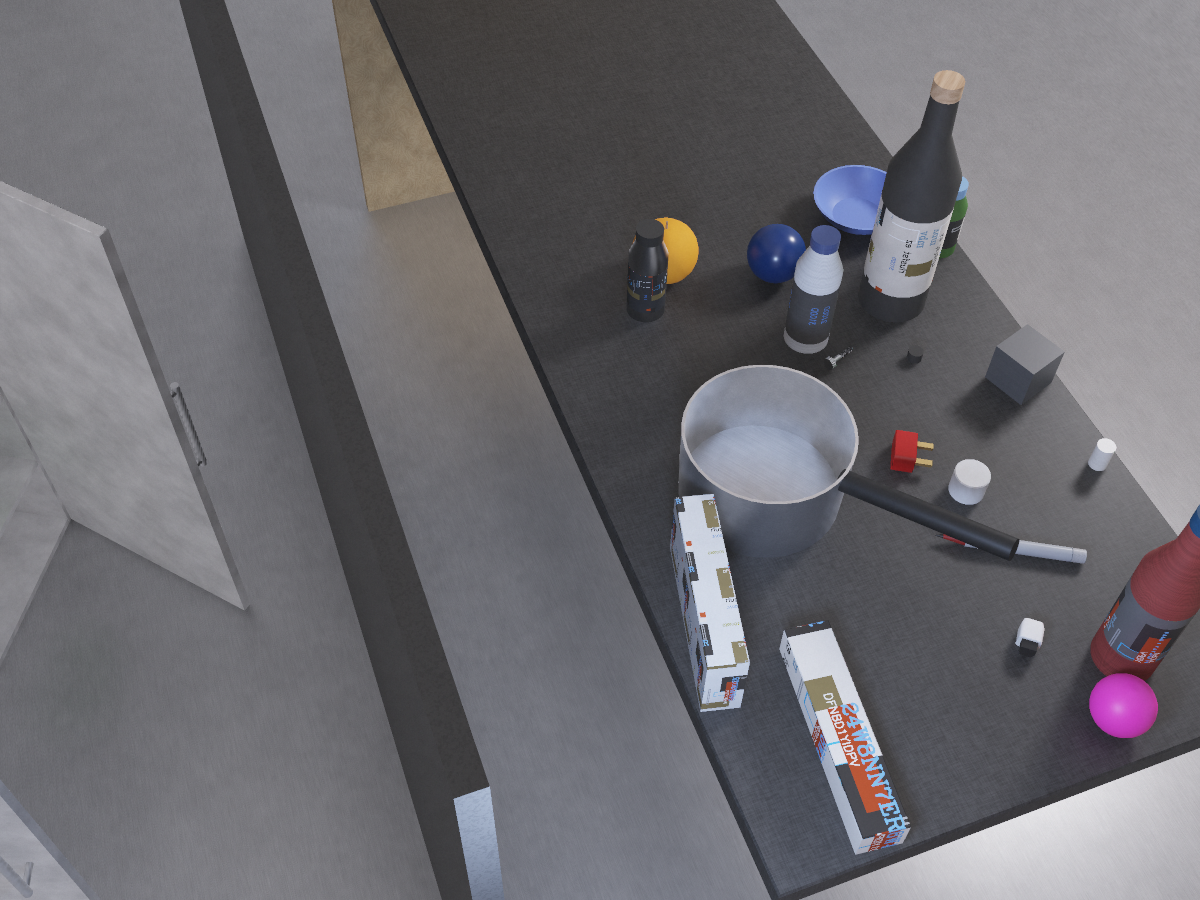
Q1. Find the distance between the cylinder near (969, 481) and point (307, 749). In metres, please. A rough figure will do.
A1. about 1.1 m

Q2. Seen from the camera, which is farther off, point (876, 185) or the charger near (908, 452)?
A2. point (876, 185)

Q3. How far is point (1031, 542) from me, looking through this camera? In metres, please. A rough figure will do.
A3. about 1.3 m

